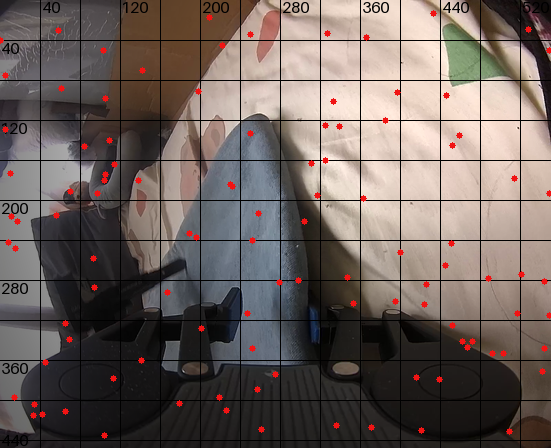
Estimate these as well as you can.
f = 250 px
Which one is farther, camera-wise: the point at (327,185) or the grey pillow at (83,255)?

the grey pillow at (83,255)

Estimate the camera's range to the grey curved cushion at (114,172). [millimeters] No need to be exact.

652 millimeters

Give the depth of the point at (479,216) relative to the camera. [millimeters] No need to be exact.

80 millimeters

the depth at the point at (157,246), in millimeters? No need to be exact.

593 millimeters

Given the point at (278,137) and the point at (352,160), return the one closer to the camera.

the point at (352,160)

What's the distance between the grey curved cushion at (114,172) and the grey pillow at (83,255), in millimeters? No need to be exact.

319 millimeters

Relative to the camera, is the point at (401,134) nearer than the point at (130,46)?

yes

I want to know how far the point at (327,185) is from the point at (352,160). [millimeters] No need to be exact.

22 millimeters

